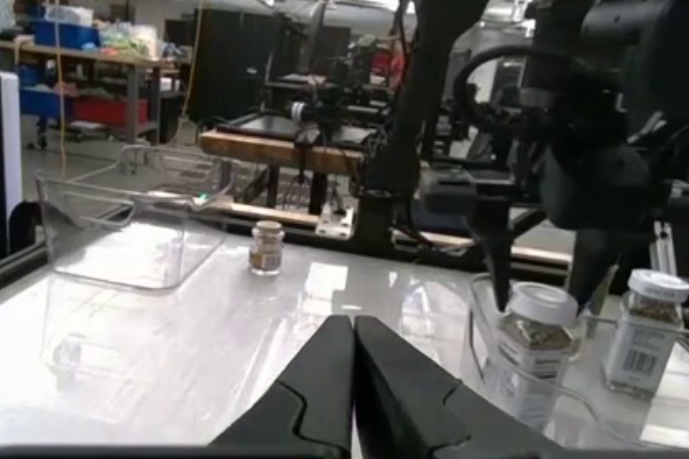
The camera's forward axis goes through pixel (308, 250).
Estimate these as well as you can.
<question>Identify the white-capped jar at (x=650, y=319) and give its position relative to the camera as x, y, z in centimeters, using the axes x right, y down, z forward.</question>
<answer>(30.0, 6.1, 46.2)</answer>
